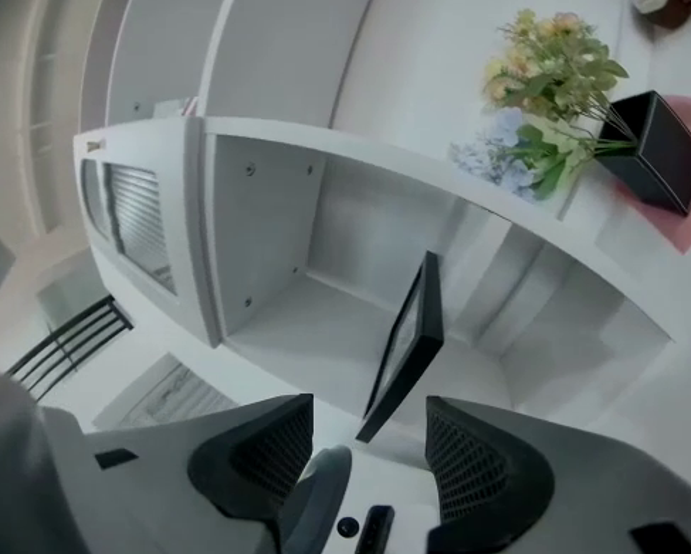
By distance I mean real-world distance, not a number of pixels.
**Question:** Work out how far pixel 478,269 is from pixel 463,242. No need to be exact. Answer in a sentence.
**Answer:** The 3D distance between pixel 478,269 and pixel 463,242 comes to 5 centimeters.

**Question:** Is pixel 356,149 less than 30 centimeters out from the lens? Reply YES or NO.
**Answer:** YES

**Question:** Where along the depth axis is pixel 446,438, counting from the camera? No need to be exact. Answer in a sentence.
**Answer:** From the viewpoint of this photo, pixel 446,438 is 7 centimeters away.

